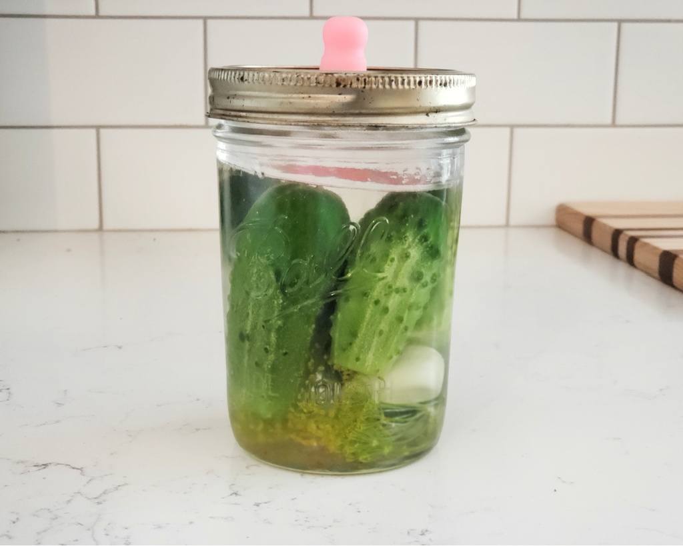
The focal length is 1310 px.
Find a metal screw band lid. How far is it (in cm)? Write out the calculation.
Location: (342, 97)
Opposite edges: (211, 93), (473, 99)
Span in pixels = √((473 − 211)² + (99 − 93)²) = 262 px
True span ≈ 8.5 cm
Depth = focal length × true span / span in pixels = 1310 × 8.5 / 262 = 42.5 cm
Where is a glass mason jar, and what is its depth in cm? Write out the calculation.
Location: (337, 258)
Opposite edges: (335, 471), (340, 75)
Span in pixels = √((340 − 335)² + (471 − 75)²) = 396 px
True span ≈ 13.4 cm
Depth = focal length × true span / span in pixels = 1310 × 13.4 / 396 = 44.3 cm
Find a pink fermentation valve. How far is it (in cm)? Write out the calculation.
Location: (344, 45)
Opposite edges: (341, 71), (347, 17)
Span in pixels = √((347 − 341)² + (71 − 17)²) = 54 px
True span ≈ 1.9 cm
Depth = focal length × true span / span in pixels = 1310 × 1.9 / 54 = 46.1 cm
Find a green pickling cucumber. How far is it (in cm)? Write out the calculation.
Location: (279, 294)
Opposite edges: (254, 413), (303, 185)
Span in pixels = √((303 − 254)² + (413 − 185)²) = 233 px
True span ≈ 7.9 cm
Depth = focal length × true span / span in pixels = 1310 × 7.9 / 233 = 44.4 cm
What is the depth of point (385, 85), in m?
0.420
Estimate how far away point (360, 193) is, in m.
0.436
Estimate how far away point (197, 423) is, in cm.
50.9
